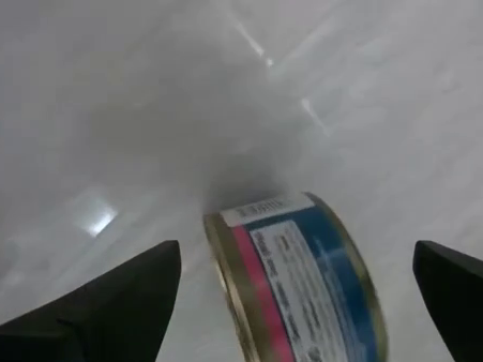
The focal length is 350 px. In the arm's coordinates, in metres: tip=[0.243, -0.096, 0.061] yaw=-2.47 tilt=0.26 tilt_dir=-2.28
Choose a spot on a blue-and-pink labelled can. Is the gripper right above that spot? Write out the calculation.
Blue-and-pink labelled can: at (293, 283)
Where the gripper would land: (294, 250)
Offset right in the image ≈ -0.002 m
Offset up in the image ≈ -0.007 m
Image right, in the arm's axes = (cos(yaw), sin(yaw)) = (cos(-2.47), sin(-2.47)) = (-0.783, -0.622)
Image up, in the arm's axes = (-sin(yaw), cos(yaw)) = (0.622, -0.783)
Move = offset right · image right + offset up · image up = -0.002 · (-0.783, -0.622) + (-0.007) · (0.622, -0.783) = (-0.003, 0.007) m
Goal = tip + move = (0.243, -0.096) + (-0.003, 0.007) = (0.240, -0.089) m
Distance to move = √((-0.003)² + 0.007²) = 0.008 m
Lined up (within 0.02 m)? 0.008 < 0.02, so yes
